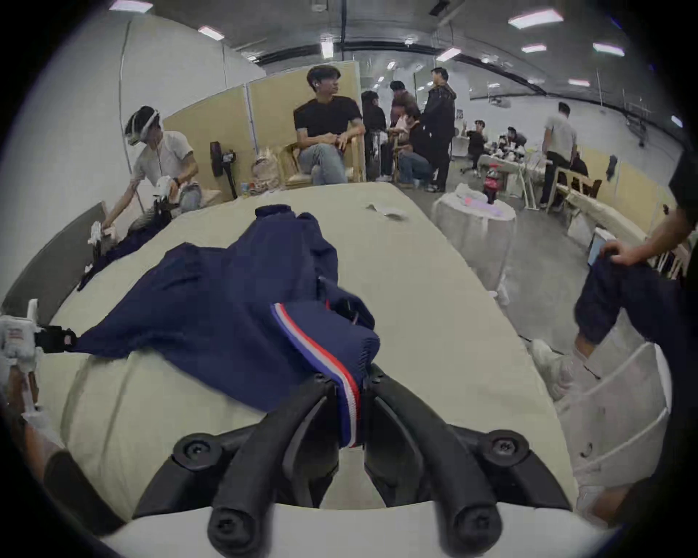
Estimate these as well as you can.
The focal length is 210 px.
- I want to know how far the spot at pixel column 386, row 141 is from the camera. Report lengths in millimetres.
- I'd say 2549 millimetres.
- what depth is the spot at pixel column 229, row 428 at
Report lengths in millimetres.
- 156 millimetres from the camera.
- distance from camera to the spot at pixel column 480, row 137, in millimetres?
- Its depth is about 2849 millimetres.
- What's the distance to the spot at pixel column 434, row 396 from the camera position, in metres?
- About 0.178 metres from the camera.
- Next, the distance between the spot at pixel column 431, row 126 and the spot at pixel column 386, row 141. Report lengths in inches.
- That's roughly 31.4 inches.
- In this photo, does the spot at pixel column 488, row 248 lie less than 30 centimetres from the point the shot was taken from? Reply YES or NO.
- NO
